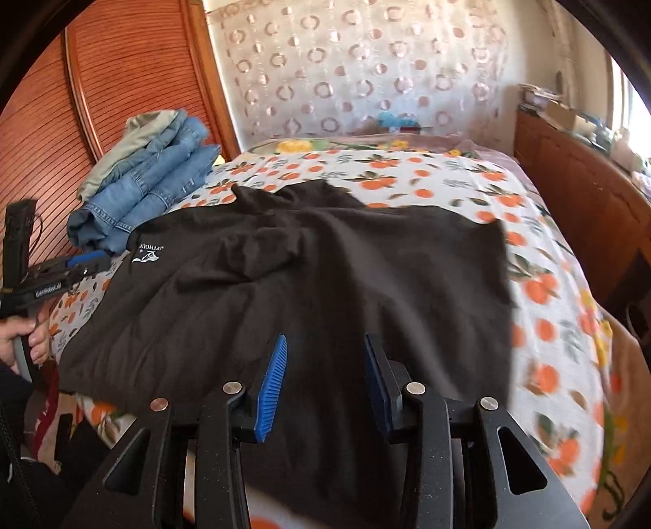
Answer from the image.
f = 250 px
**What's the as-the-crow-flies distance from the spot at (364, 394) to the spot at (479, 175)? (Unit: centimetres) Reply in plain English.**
The spot at (364, 394) and the spot at (479, 175) are 32.8 cm apart.

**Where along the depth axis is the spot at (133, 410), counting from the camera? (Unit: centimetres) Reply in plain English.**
The range from the camera to the spot at (133, 410) is 12.3 cm.

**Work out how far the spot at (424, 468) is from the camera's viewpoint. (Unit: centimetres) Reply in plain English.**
The spot at (424, 468) has a depth from the camera of 4.3 cm.

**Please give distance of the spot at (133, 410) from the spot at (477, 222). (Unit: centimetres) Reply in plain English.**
The direct distance between the spot at (133, 410) and the spot at (477, 222) works out to 34.0 cm.

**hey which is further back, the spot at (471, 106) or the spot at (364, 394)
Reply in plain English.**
Of the spot at (471, 106) and the spot at (364, 394), the camera is farther from the spot at (471, 106).

